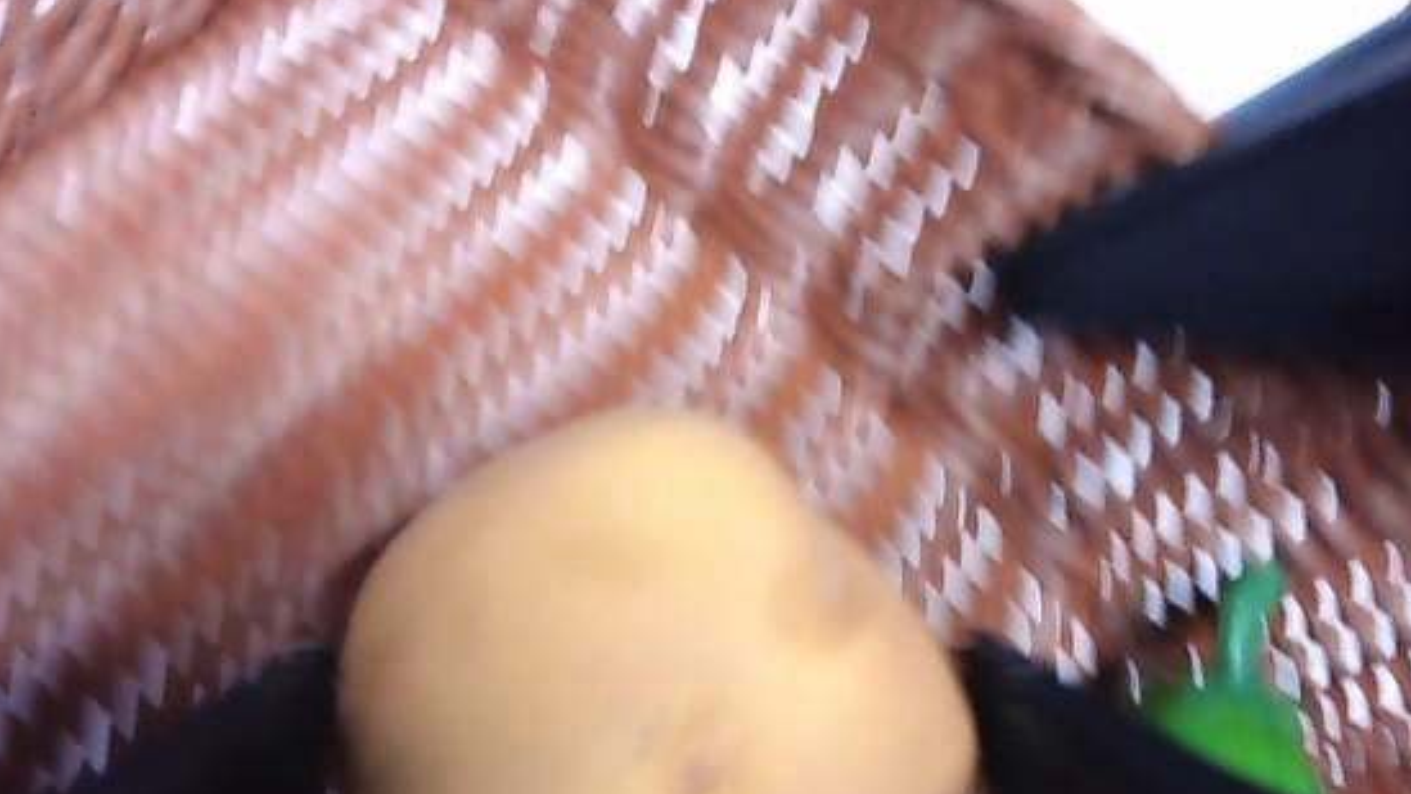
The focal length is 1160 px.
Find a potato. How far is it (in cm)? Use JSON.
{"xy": [664, 738], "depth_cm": 9.7}
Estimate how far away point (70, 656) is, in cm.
15.7
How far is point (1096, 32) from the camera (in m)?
0.160
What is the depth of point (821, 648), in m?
0.104
